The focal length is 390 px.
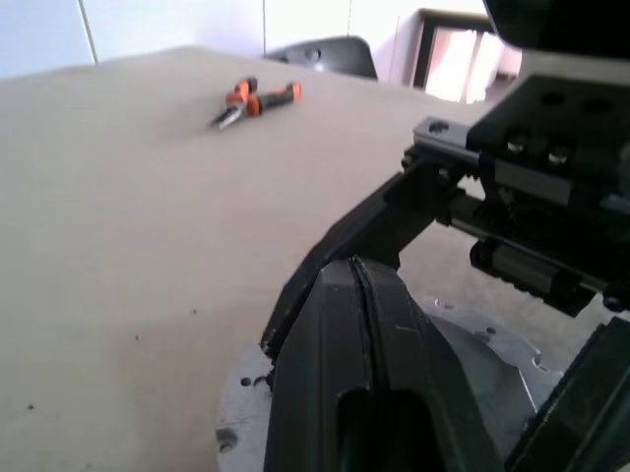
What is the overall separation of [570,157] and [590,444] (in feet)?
0.199

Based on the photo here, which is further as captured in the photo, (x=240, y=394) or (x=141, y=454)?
(x=141, y=454)

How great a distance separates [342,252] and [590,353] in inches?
2.45

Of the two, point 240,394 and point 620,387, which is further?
point 240,394

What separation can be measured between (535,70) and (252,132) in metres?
0.300

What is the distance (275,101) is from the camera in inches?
16.85

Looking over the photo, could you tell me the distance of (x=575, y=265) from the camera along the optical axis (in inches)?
4.12

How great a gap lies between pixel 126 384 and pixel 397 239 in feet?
0.389

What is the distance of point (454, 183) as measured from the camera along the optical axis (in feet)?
0.418

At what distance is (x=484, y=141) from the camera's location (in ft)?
0.349

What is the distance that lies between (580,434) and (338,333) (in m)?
0.050

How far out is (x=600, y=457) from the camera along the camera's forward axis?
0.070 m

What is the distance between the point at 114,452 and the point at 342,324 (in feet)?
0.369

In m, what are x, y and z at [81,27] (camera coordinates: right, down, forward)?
(-0.318, -0.287, 0.521)

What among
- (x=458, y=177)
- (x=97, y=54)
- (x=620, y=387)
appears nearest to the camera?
(x=620, y=387)

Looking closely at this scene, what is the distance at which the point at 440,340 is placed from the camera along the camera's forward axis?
6.8 cm

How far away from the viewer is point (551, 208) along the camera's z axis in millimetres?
103

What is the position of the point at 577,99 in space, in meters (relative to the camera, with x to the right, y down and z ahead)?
(0.065, -0.034, 0.095)

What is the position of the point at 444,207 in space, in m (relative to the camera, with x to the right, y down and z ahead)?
(0.045, -0.010, 0.135)

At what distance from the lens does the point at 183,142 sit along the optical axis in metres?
0.345

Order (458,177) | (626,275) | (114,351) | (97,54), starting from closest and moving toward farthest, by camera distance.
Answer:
1. (626,275)
2. (458,177)
3. (114,351)
4. (97,54)

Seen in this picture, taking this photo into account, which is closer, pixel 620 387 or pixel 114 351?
pixel 620 387

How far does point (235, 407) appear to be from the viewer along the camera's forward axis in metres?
0.104
